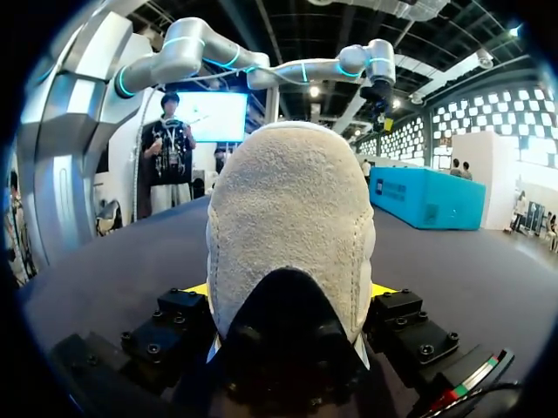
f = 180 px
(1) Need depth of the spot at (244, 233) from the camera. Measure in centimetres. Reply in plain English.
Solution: Maybe 6.4cm.
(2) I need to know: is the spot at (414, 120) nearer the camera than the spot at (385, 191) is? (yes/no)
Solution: No
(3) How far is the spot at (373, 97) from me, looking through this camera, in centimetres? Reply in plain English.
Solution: Roughly 47.8cm from the viewpoint.
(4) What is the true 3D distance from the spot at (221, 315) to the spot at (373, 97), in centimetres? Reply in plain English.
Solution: About 66.9cm apart.
